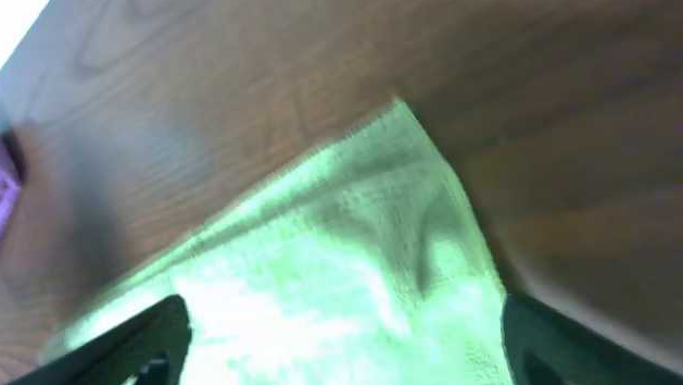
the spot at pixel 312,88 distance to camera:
172 millimetres
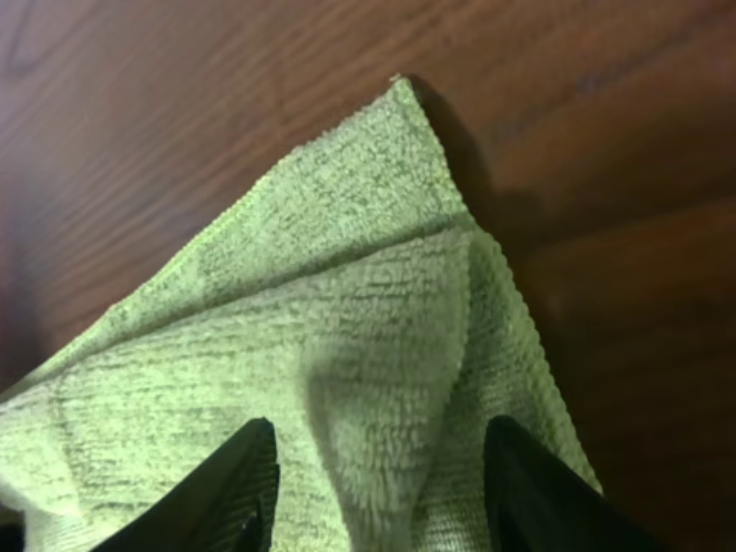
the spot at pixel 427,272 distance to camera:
97 millimetres
